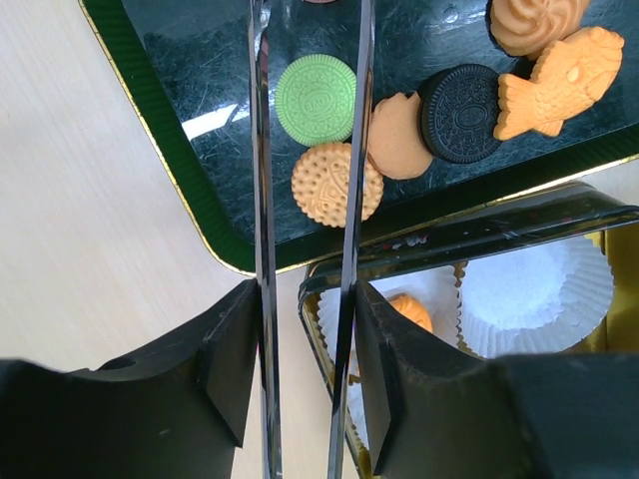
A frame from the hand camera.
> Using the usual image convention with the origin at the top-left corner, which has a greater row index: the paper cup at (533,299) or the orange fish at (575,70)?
the paper cup
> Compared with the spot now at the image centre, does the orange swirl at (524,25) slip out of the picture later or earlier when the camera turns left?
earlier
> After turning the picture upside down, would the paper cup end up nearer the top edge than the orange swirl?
yes
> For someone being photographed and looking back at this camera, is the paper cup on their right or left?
left
